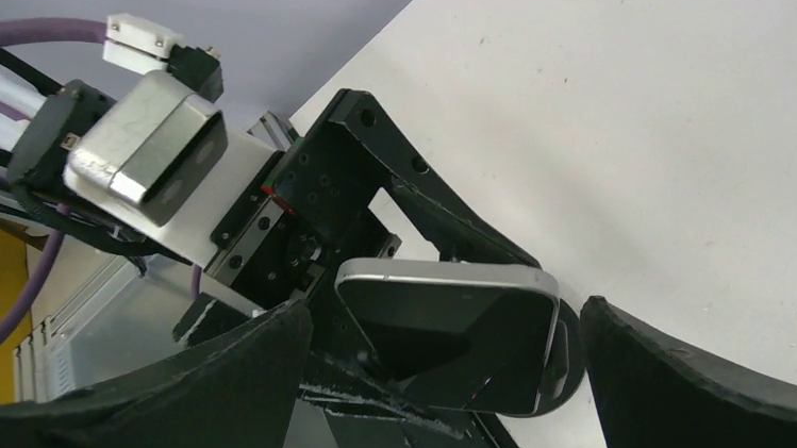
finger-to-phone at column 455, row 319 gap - 9 millimetres
